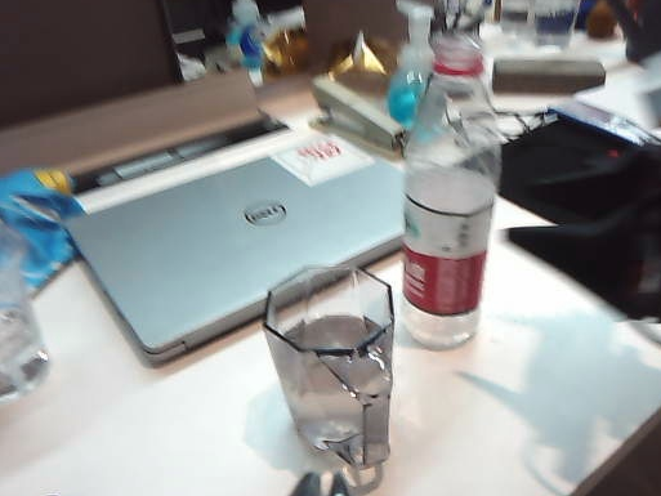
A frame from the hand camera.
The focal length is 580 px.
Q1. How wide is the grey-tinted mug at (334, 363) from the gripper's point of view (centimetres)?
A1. 6.9 cm

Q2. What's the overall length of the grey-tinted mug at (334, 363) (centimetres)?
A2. 11.8 cm

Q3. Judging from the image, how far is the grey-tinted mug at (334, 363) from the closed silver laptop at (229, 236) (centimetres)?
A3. 26.8 cm

